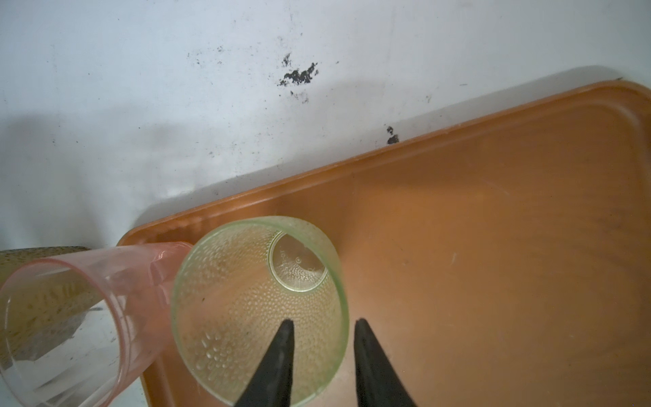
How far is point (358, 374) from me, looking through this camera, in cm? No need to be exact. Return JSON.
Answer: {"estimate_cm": 9}
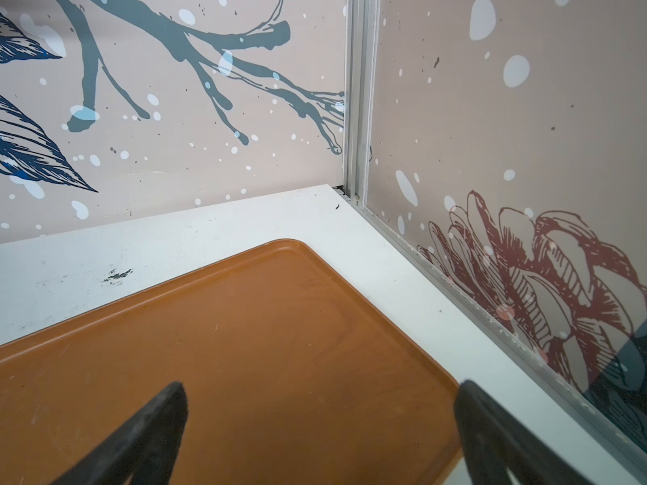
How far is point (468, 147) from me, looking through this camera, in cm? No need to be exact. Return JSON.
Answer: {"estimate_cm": 30}
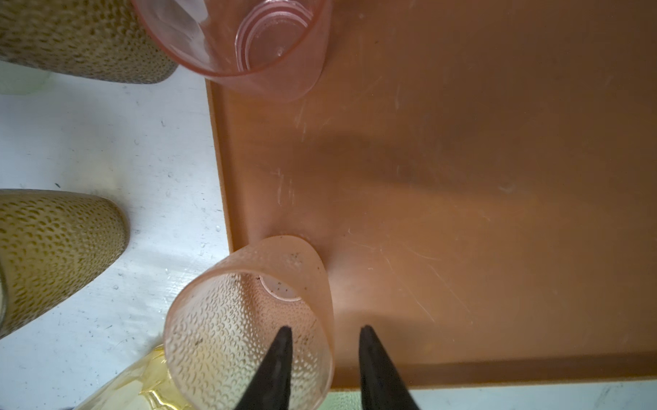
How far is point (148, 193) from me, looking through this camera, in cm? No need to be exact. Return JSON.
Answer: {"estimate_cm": 18}
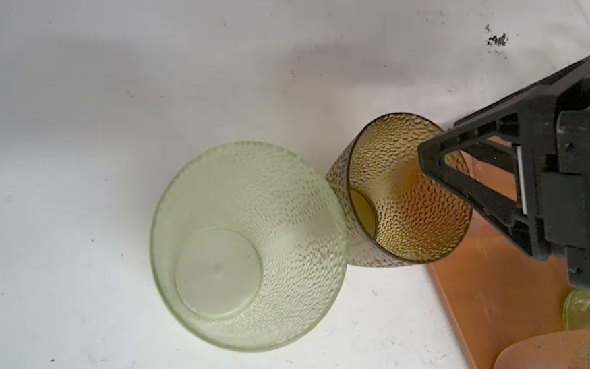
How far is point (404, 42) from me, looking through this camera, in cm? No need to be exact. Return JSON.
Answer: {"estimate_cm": 38}
